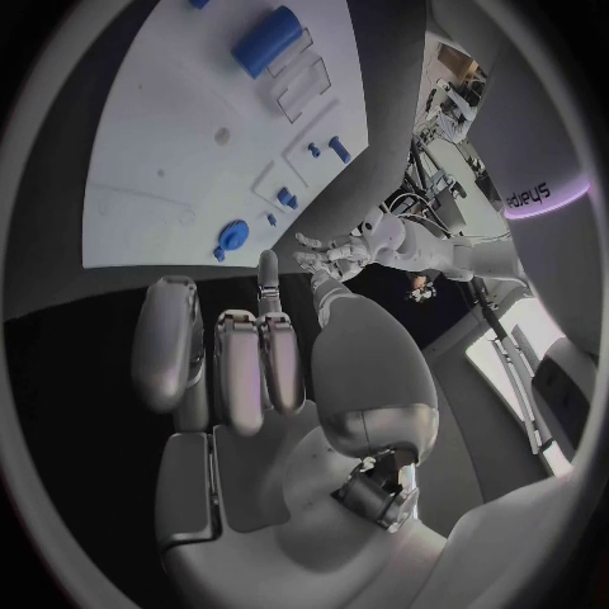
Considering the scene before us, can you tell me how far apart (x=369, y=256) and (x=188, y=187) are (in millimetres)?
377

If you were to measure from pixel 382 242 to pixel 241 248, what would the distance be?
32.3 centimetres

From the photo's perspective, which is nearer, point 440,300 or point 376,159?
point 376,159

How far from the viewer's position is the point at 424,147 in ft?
3.199

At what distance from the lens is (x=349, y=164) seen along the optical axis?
33.8 centimetres

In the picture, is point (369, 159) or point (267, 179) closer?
point (267, 179)

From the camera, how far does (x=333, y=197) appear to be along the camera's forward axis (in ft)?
1.376

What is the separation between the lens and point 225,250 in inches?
12.74

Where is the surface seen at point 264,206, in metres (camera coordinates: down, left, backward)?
(-0.146, 0.066, -0.294)

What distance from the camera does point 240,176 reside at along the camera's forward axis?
21.0 cm

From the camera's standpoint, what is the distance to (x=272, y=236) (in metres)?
0.394

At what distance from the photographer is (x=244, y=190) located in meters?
0.236

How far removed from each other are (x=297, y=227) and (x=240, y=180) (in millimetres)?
240

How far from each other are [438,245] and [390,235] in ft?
0.605

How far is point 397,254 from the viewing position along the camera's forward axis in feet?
1.239

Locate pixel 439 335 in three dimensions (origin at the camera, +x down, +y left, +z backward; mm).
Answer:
(388, -2124, -2076)

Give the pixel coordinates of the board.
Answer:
(165,141)

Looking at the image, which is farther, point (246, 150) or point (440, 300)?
point (440, 300)
